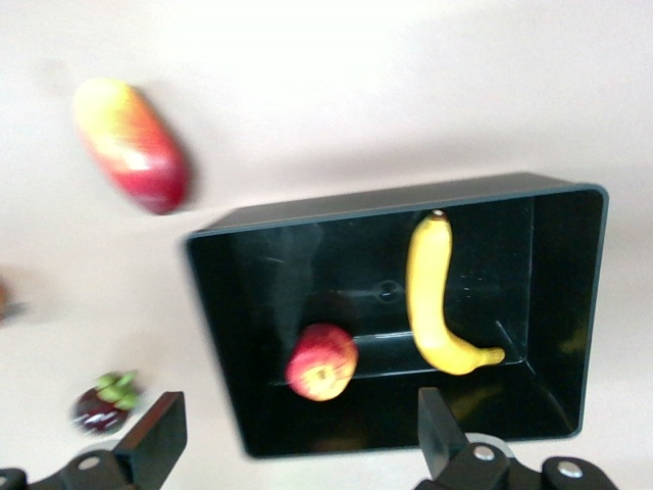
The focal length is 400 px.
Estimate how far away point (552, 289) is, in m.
0.370
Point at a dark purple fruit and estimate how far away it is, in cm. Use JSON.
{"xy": [102, 404], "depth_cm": 44.0}
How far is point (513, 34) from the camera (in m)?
0.332
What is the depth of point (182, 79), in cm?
35.7
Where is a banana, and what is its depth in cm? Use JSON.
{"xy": [436, 300], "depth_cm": 39.3}
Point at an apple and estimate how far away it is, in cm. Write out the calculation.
Location: (321, 361)
Edge pixels: (306, 397), (340, 328)
Size in pixels = √((340 - 306)² + (397 - 328)²) = 77 px
Actual size ≈ 7.9 cm
Depth = focal length × actual size / size in pixels = 400 × 7.9 / 77 = 41.0 cm
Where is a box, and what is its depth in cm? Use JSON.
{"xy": [229, 337], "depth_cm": 38.1}
